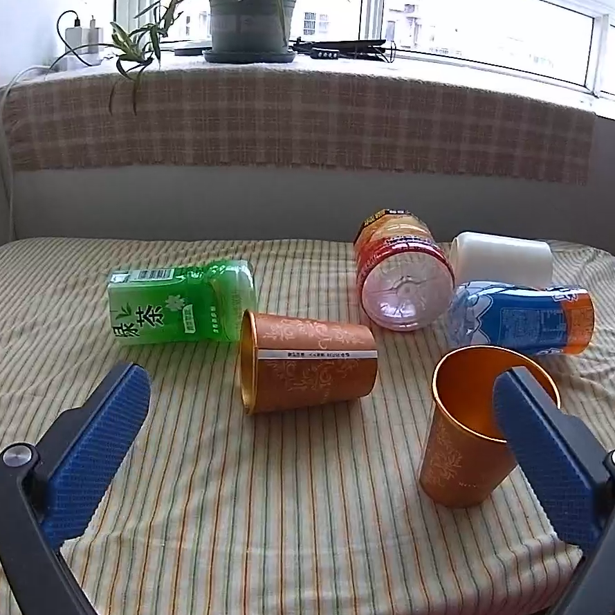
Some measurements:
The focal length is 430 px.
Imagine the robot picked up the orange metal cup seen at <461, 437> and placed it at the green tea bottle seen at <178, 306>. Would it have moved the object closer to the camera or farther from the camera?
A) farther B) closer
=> A) farther
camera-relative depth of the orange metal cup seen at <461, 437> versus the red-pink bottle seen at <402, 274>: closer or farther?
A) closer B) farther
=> A) closer
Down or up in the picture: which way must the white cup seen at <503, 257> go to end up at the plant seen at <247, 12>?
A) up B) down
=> A) up
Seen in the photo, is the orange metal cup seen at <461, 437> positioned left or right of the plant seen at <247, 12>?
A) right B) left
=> A) right
